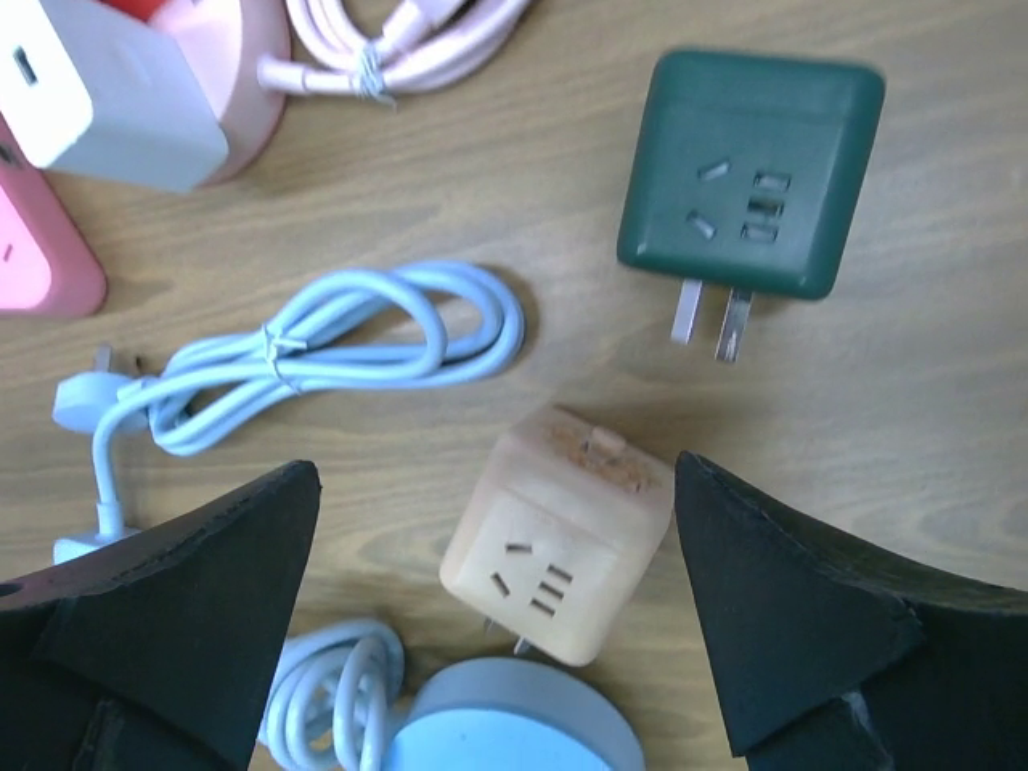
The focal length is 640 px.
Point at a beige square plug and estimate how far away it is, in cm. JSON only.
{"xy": [562, 529], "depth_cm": 17.9}
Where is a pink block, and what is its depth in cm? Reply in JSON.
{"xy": [52, 277], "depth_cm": 26.8}
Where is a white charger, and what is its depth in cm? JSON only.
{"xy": [101, 95], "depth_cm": 18.5}
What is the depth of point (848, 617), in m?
0.07
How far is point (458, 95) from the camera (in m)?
0.24
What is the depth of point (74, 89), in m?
0.18
